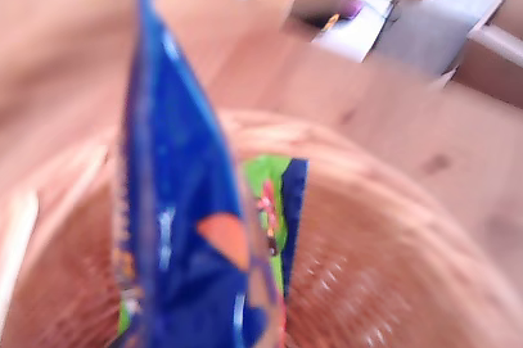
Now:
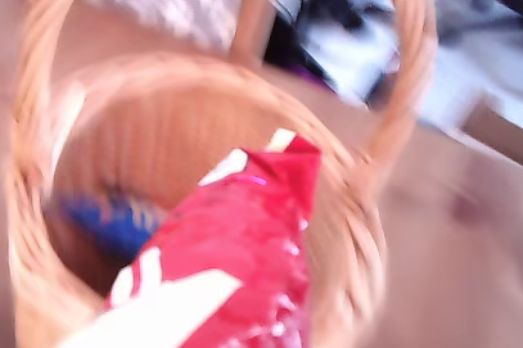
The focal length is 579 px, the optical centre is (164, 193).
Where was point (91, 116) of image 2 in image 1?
[53, 230]
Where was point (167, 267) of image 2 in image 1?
moved
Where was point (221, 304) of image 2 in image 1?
moved
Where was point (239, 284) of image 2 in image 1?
moved
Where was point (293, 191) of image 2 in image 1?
moved
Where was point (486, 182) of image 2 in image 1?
out of view
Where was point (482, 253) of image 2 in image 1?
out of view
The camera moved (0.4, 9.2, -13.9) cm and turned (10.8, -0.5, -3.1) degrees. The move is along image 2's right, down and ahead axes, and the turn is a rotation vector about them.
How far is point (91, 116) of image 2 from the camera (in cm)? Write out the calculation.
Match in image 1: (53, 230)
Lens distortion: small
With the camera's turn undone = (53, 230) rotated by (-10.8, 0.5, 3.1) degrees = (50, 336)
Shift in y = 336 - 116 = 220 px
Pixels from centre = 336 - 193 = 143 px
Depth = (focal length · move down - pixels from centre · move ahead) / shift = (579 · 9.2 - 143 · (-13.9)) / 220 = (5326.8 - (-1987.7)) / 220 = 7314.5 / 220 = 33.2 cm
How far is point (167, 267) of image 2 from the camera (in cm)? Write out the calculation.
Match in image 1: it moved, so can't triangulate
Depth by eye ≈ 8.5 cm
